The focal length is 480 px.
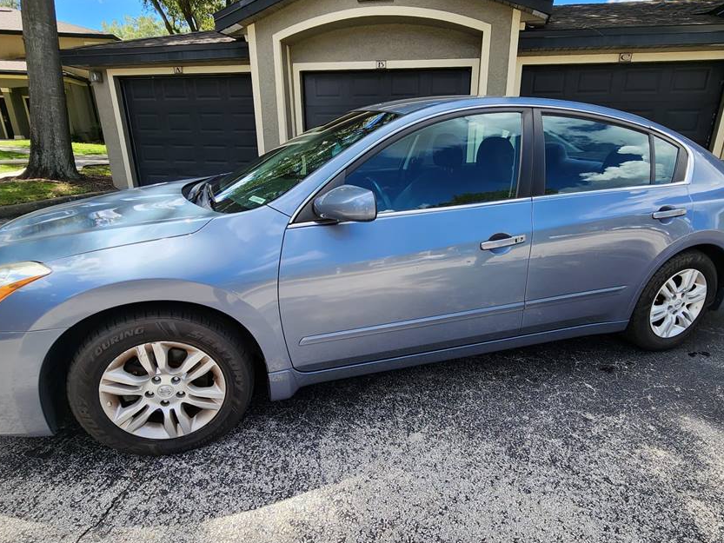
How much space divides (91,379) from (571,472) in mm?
2162

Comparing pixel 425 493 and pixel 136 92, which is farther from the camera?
pixel 136 92

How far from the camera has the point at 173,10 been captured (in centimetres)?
2322

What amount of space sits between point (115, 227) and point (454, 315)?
67.1 inches

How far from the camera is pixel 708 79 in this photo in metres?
7.20

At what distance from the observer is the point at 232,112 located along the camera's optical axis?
349 inches

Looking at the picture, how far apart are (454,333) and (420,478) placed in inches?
31.1

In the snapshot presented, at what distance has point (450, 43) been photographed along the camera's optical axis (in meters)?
7.70

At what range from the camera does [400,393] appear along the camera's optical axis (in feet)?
9.02

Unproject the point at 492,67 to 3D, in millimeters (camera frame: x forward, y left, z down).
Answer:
(7210, -1969, -3037)

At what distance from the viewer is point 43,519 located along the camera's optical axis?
6.35 feet

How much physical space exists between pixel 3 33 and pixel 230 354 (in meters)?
31.0

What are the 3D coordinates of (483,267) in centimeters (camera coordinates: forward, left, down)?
(245, -64, -2)

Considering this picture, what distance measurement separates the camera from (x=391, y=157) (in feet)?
8.21

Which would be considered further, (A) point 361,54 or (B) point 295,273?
(A) point 361,54

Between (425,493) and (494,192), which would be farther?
(494,192)

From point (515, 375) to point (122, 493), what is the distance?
7.12 feet

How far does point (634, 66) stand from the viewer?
7.24 metres

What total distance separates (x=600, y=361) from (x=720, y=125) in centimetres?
654

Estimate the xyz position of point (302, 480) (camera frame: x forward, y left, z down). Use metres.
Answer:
(2.10, 0.26, 0.94)

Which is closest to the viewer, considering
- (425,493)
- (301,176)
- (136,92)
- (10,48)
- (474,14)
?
(425,493)

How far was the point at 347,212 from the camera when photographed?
2146 mm

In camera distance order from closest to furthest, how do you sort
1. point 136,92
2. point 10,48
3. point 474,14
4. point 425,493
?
point 425,493 → point 474,14 → point 136,92 → point 10,48
